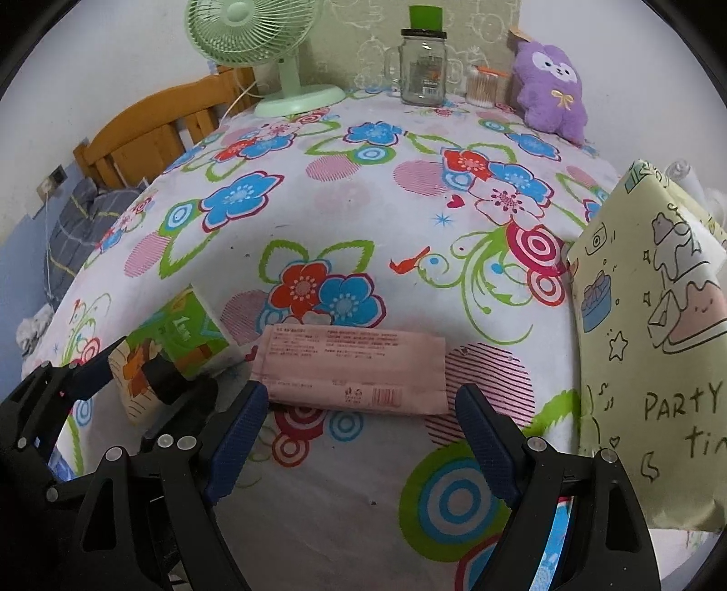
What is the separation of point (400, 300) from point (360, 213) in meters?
0.083

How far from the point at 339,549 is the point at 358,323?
11.4cm

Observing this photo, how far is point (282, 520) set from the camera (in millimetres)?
95

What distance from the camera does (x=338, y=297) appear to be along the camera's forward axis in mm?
159

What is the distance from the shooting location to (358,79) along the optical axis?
1.442 ft

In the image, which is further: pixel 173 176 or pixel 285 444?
pixel 173 176

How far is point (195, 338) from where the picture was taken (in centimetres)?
11.8

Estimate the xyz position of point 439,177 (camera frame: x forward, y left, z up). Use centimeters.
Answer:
(22.3, -6.9, 11.9)

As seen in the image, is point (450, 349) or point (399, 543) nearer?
point (399, 543)

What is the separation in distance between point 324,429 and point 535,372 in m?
0.111

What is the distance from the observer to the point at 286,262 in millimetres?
176

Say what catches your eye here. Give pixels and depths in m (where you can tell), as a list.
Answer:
- pink packet [352,368]: 0.124 m
- yellow bag [654,346]

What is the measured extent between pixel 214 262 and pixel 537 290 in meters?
0.222

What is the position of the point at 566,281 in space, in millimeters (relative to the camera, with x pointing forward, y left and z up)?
(154, -141, 21)

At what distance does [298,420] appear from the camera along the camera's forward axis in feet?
0.401

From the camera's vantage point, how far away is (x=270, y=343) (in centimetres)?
13.6

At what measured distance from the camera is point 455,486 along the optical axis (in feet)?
0.328
